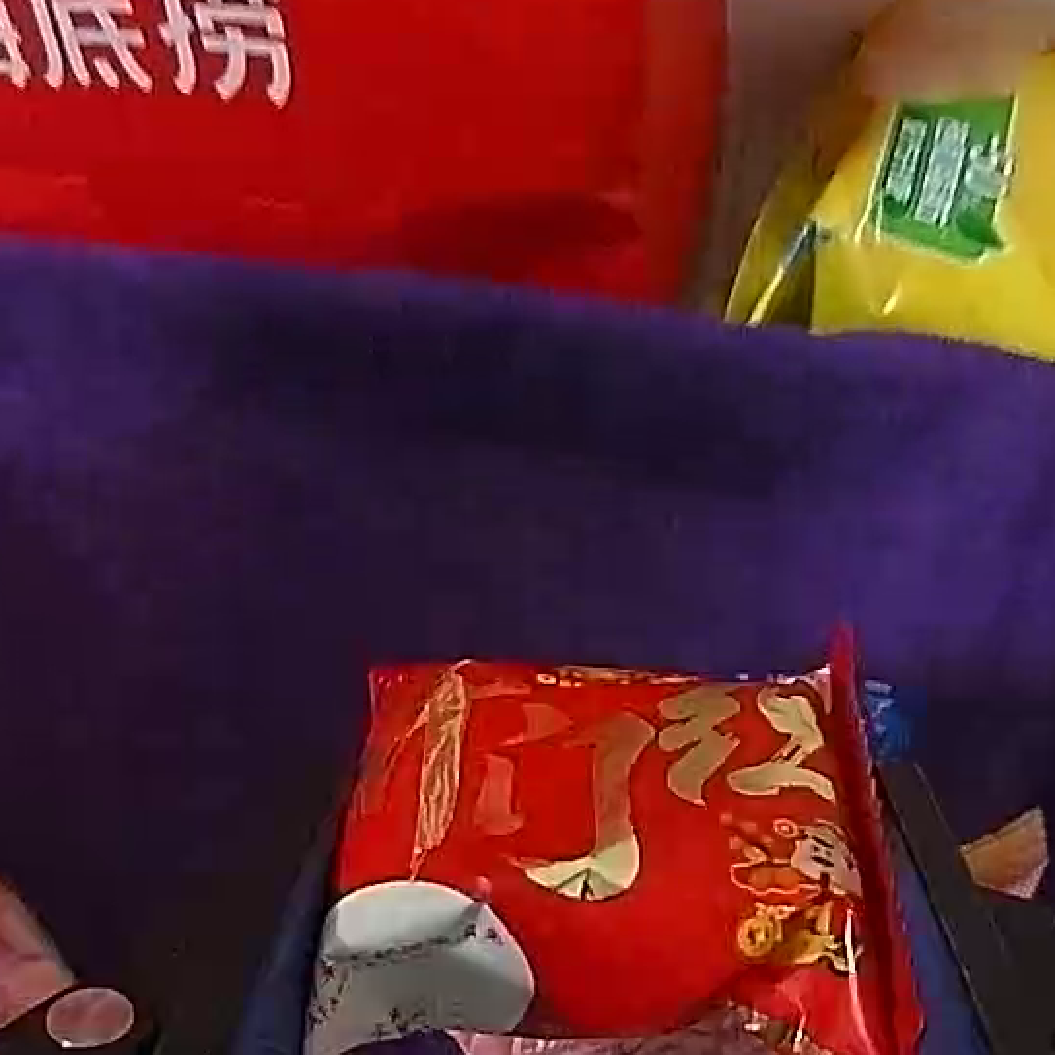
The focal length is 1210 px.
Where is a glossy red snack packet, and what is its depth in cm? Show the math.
Location: (558, 850)
Opposite edges: (339, 853), (887, 861)
Size in the image = sqrt((887 - 339)^2 + (861 - 853)^2) = 548 px
Real size ≈ 4.8 cm
Depth = focal length * real size / size in the image = 1210 * 4.8 / 548 = 10.6 cm
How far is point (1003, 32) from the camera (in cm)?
26.4
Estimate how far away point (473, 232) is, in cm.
22.6
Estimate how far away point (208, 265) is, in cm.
23.9
